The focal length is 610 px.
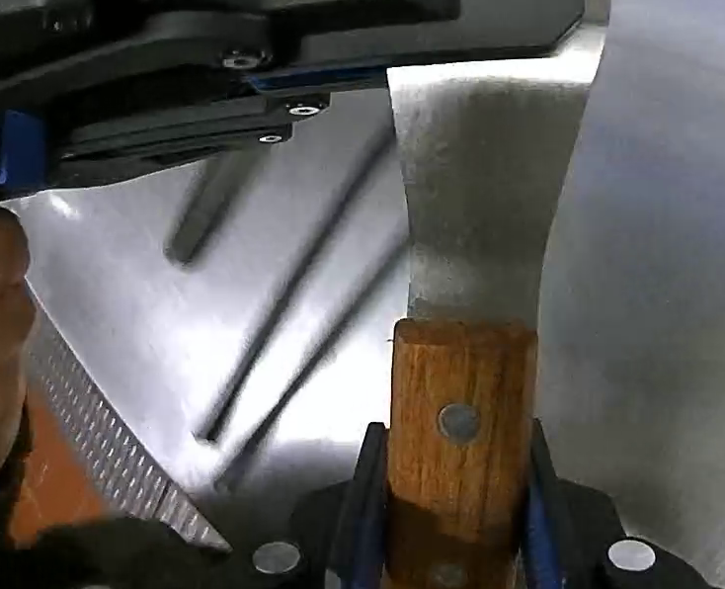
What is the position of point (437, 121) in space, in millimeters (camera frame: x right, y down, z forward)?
(11, -26, 88)

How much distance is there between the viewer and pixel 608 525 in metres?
0.079

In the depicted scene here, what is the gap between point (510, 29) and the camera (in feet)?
0.263

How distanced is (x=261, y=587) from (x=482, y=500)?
38mm

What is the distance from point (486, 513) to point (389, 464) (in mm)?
18

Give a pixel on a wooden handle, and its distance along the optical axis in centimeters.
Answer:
[452, 490], 9.2 centimeters

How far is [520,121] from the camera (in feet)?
0.278

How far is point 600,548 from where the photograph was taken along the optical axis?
2.96 inches

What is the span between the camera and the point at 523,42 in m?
0.080

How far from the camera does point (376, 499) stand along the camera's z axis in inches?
3.69

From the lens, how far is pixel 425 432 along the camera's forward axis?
0.093 meters

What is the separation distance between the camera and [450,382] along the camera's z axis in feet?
0.300

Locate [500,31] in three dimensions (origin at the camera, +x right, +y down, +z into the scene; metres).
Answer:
(0.019, -0.039, 0.081)

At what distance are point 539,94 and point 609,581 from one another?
0.070 m

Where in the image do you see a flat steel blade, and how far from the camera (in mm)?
[497, 75], 83 mm
